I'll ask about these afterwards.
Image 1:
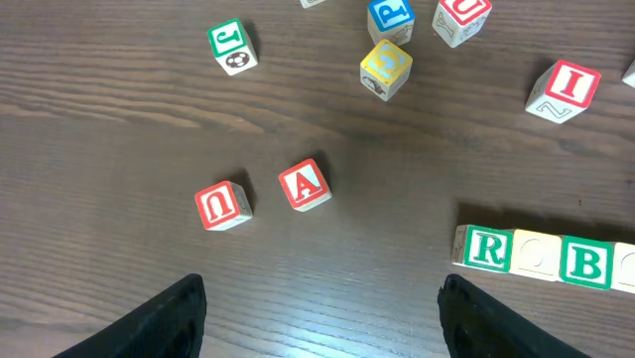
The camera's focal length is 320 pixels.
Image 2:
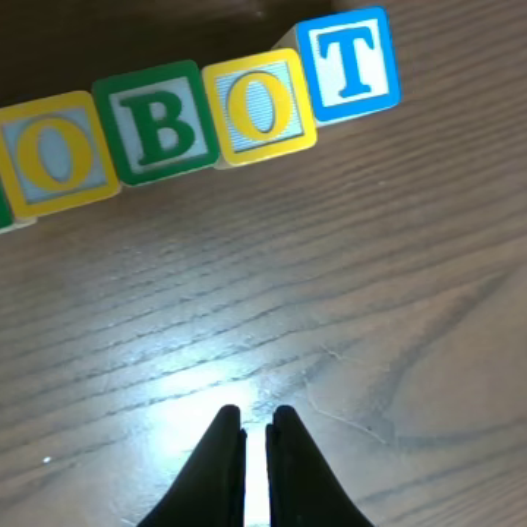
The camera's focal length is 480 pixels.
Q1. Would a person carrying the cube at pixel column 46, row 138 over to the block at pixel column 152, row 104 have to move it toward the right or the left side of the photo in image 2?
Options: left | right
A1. right

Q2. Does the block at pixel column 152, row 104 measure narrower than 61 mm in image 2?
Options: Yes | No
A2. Yes

